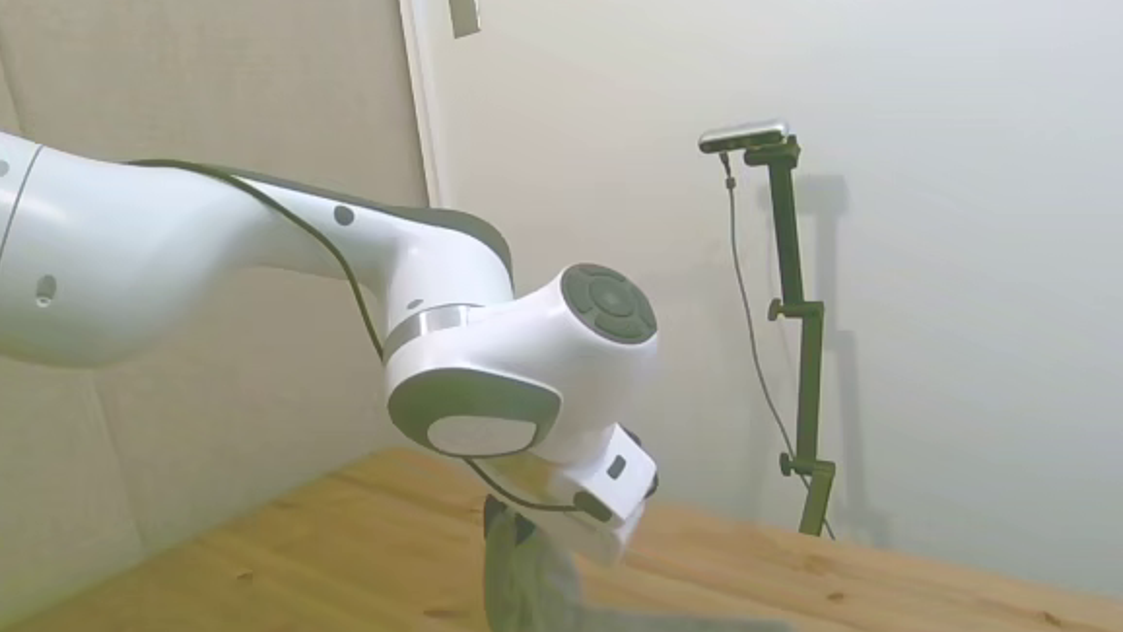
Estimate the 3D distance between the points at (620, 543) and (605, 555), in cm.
3.4
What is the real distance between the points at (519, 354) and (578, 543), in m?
0.236
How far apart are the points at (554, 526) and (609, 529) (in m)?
0.064
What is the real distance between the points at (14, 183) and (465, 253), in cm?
26.4
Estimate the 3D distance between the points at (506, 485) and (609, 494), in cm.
10.9
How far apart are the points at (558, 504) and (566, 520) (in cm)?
1.6
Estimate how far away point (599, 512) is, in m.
0.575
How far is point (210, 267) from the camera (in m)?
0.423
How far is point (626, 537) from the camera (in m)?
0.594
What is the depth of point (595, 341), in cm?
46.4
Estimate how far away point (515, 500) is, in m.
0.652
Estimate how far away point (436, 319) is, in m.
0.486
